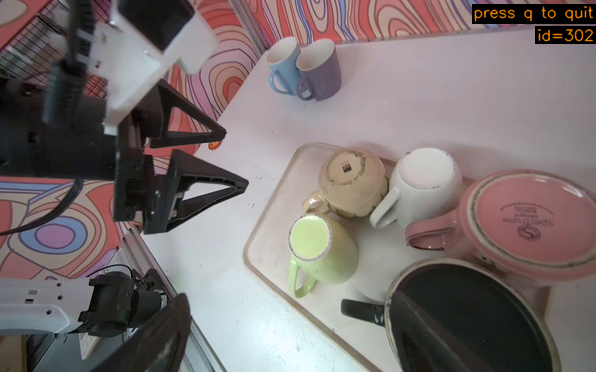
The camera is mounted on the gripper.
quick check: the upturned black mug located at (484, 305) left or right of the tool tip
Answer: Right, that's it.
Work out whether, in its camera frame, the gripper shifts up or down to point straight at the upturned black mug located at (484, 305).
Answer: The answer is down.
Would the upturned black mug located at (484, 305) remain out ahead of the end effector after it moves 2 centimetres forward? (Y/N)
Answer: Y.
